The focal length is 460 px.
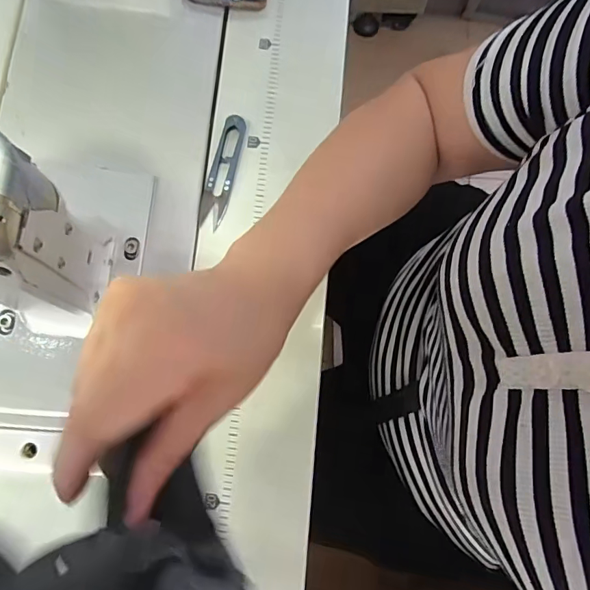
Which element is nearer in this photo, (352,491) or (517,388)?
(517,388)

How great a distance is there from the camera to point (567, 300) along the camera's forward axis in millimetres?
208

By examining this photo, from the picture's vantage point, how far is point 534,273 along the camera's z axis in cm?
21.6

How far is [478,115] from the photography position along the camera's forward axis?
28.1 cm

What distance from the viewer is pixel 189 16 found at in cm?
41.6

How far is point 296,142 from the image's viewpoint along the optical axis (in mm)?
406

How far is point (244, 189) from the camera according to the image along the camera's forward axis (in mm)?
395

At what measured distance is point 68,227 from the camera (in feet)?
0.883

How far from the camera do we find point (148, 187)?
1.252ft

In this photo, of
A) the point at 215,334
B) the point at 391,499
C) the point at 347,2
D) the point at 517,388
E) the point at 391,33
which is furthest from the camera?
the point at 391,33

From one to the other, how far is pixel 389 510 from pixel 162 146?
1.776ft

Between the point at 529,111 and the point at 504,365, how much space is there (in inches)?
5.51

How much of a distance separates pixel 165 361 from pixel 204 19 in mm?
377

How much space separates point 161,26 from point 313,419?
1.252ft

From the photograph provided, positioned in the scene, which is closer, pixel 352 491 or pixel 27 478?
pixel 27 478

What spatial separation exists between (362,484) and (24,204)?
1.868ft

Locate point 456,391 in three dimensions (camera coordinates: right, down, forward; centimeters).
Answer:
(8.9, 5.3, 25.6)

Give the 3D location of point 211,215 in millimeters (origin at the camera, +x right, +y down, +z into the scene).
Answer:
(-73, -68, 390)

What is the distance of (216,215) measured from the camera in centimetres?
39.0

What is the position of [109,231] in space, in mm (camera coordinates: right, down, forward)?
(-151, -52, 365)

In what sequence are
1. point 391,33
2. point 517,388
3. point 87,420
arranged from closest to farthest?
point 87,420, point 517,388, point 391,33

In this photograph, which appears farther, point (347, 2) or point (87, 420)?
point (347, 2)

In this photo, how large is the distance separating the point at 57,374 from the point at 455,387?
28.5cm
